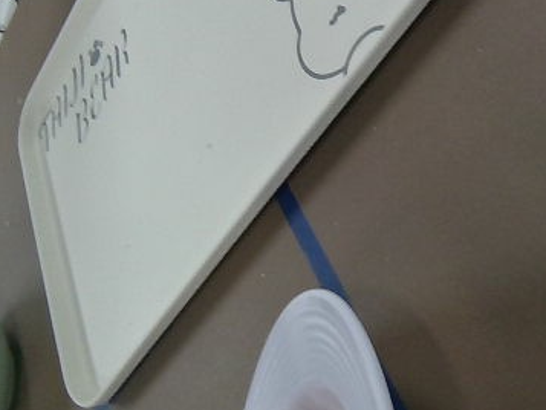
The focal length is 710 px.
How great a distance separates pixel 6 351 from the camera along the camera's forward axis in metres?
0.534

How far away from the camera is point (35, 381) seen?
52.4 centimetres

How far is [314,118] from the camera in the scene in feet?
1.045

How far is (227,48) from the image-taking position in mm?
384

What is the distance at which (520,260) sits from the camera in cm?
23.1

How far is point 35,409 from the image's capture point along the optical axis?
20.37 inches

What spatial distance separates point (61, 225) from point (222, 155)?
0.197 m

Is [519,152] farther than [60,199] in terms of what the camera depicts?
No

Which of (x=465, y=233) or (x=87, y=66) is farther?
(x=87, y=66)

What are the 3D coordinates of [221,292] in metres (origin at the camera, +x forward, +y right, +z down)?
(0.361, -0.026, 0.044)

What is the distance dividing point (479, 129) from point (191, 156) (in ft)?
0.617

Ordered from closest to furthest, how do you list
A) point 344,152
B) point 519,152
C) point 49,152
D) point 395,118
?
point 519,152 → point 395,118 → point 344,152 → point 49,152

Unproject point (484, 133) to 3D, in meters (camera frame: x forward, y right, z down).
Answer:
(0.249, 0.076, -0.026)

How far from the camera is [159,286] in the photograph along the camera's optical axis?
1.327 feet

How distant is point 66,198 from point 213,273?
19.5 centimetres

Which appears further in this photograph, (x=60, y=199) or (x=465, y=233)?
(x=60, y=199)

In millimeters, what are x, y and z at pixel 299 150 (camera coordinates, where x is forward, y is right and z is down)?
(320, 12, -25)

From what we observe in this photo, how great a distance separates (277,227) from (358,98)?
0.073 meters

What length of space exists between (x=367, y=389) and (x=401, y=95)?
13.9 centimetres

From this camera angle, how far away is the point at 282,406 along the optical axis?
0.250 metres

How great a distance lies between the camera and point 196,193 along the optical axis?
15.25 inches

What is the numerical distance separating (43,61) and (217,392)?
0.368 m

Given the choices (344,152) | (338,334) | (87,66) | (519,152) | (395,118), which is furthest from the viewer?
(87,66)
